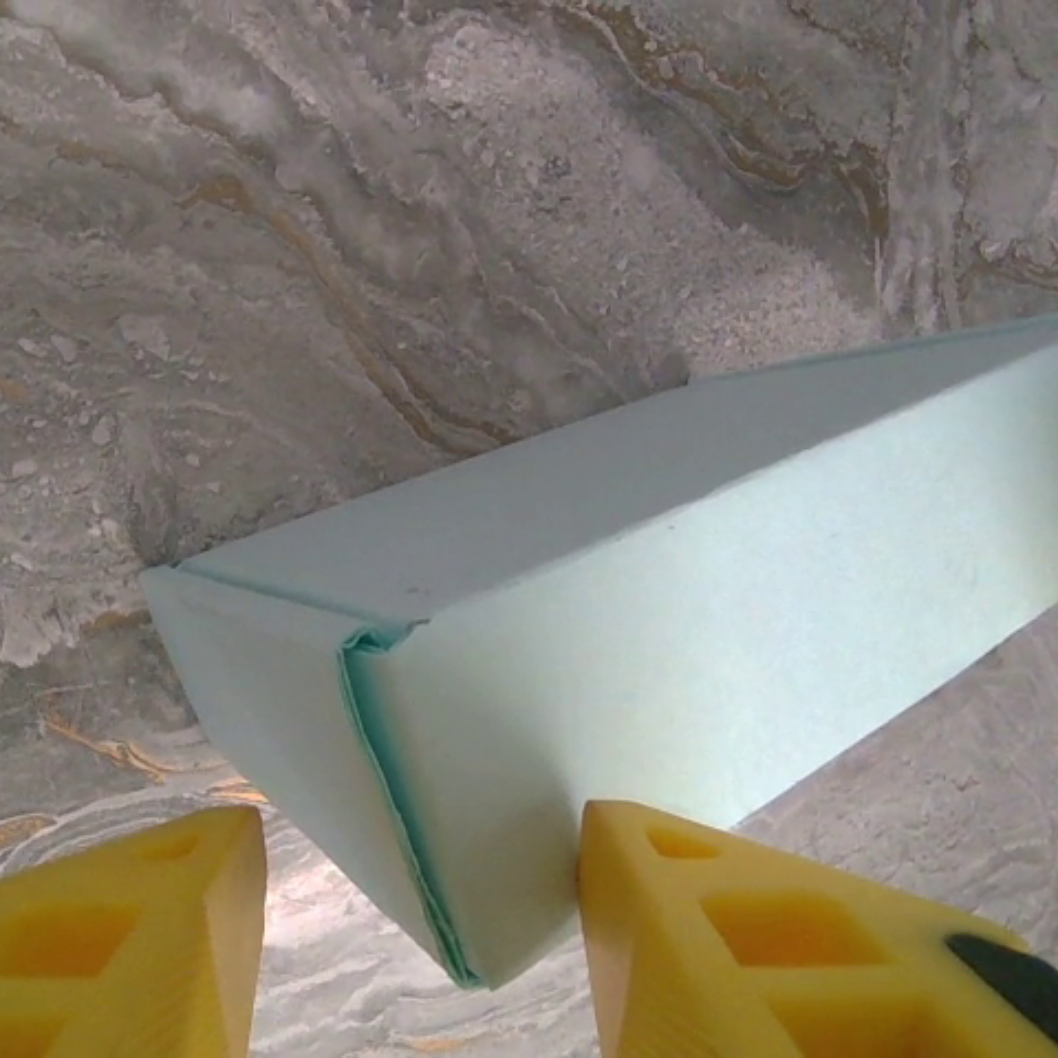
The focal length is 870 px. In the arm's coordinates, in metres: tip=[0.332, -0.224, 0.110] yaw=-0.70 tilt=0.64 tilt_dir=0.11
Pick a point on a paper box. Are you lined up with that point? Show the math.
Paper box: at (675, 596)
Where the gripper would land, going straight down: (417, 855)
Offset right in the image ≈ 0.029 m
Offset up in the image ≈ 0.027 m
Image right, in the arm's axes = (cos(yaw), sin(yaw)) = (cos(-0.70), sin(-0.70)) = (0.765, -0.644)
Image up, in the arm's axes = (-sin(yaw), cos(yaw)) = (0.644, 0.765)
Move = offset right * image right + offset up * image up = 0.029 * (0.765, -0.644) + 0.027 * (0.644, 0.765) = (0.040, 0.002) m
Target = tip + move = (0.332, -0.224) + (0.040, 0.002) = (0.372, -0.222) m
Distance to move = sqrt(0.040^2 + 0.002^2) = 0.040 m
Lined up (within 0.02 m)? 0.040 >= 0.02, so no
